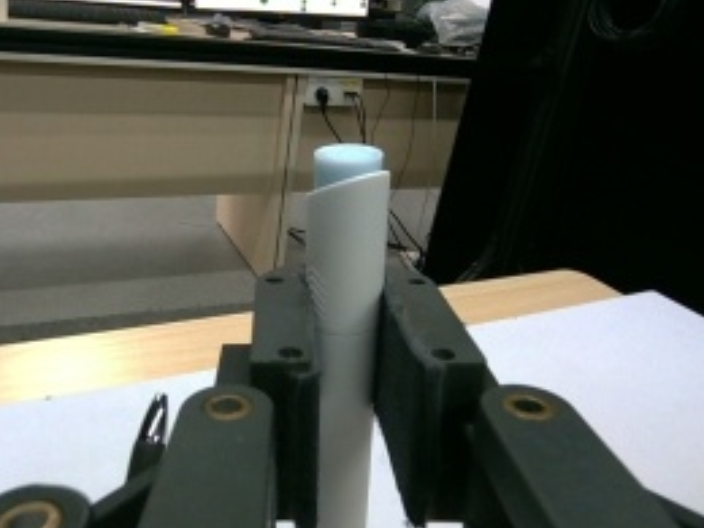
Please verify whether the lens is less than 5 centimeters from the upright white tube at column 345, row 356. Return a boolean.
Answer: False
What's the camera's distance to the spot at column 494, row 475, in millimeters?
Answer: 69 millimeters
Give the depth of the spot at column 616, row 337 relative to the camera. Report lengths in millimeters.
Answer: 560 millimeters
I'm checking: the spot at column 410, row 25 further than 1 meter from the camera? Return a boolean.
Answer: True
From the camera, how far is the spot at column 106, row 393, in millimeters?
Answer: 375 millimeters
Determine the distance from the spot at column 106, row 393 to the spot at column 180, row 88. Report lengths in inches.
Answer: 51.0 inches
